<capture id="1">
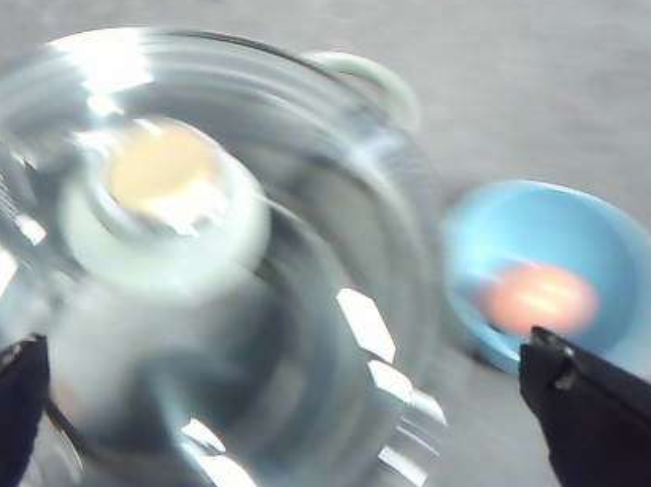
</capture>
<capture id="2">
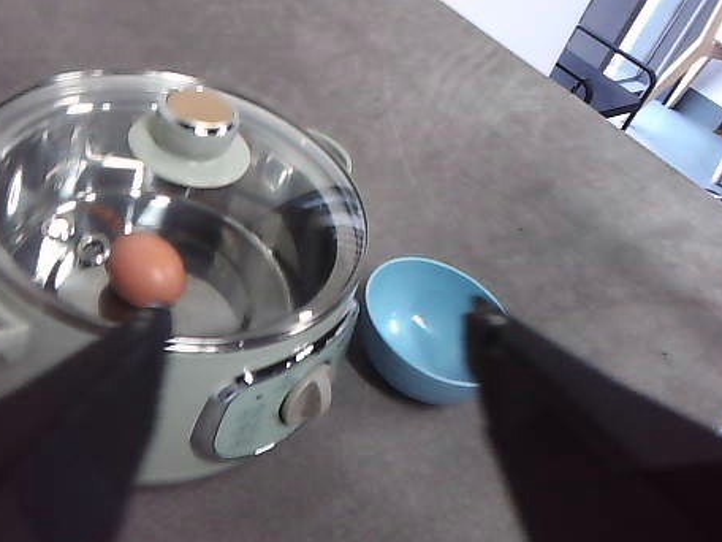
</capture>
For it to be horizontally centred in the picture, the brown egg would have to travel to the right.
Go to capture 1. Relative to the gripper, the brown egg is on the right.
